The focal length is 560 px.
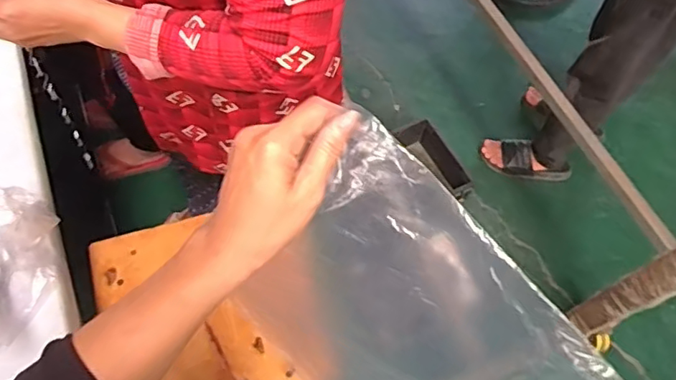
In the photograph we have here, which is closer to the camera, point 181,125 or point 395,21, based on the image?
point 181,125

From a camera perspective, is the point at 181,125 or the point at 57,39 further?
the point at 181,125

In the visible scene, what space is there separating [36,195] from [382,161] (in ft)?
1.612

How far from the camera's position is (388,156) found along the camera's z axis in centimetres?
36.5

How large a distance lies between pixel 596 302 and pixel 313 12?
0.441 m

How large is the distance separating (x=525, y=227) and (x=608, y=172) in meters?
0.602

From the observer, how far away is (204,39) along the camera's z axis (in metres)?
0.530

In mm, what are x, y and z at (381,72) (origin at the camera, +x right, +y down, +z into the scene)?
(141, -382, 1798)

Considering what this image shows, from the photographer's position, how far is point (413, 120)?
1682 mm

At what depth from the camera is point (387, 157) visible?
365 mm

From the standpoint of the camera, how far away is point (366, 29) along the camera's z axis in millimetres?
1883

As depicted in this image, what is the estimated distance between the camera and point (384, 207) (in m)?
1.421

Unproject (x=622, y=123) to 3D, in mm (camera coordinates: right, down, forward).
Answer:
(911, -217, 1798)

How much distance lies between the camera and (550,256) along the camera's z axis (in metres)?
1.784

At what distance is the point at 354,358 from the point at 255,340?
0.691 metres

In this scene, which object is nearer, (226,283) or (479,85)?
(226,283)

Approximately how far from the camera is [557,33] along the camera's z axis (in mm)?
2196

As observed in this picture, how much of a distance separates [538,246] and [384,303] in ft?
2.057

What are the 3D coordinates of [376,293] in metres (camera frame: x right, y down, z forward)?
(0.096, 0.256, 1.450)

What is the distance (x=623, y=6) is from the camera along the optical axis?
120.6cm

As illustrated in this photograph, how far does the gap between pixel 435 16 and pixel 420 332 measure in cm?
113.6

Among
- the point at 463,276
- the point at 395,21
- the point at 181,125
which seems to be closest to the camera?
the point at 181,125

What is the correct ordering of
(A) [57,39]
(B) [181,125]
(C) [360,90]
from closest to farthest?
1. (A) [57,39]
2. (B) [181,125]
3. (C) [360,90]
